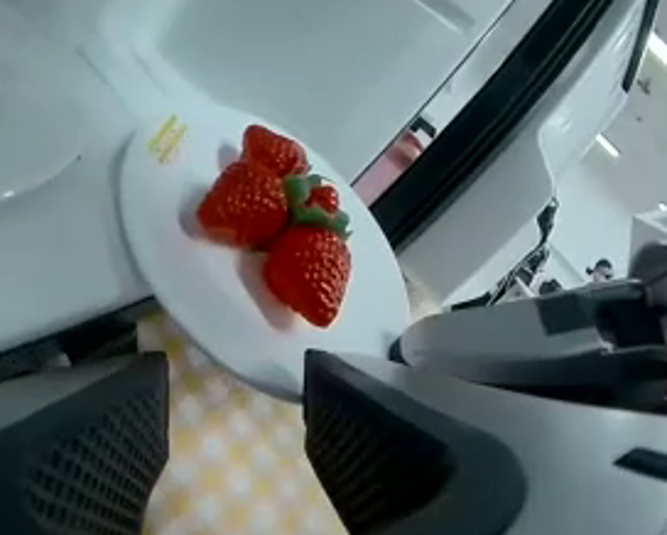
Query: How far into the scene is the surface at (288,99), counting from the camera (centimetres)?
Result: 24.5 centimetres.
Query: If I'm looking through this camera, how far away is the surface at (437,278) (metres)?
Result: 0.295 metres.
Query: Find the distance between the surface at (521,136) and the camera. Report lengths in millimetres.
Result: 263 millimetres.
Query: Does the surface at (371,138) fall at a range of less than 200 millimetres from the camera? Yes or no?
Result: No.
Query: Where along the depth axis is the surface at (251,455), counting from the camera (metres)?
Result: 0.175 metres.
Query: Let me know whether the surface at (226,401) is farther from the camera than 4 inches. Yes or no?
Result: Yes.
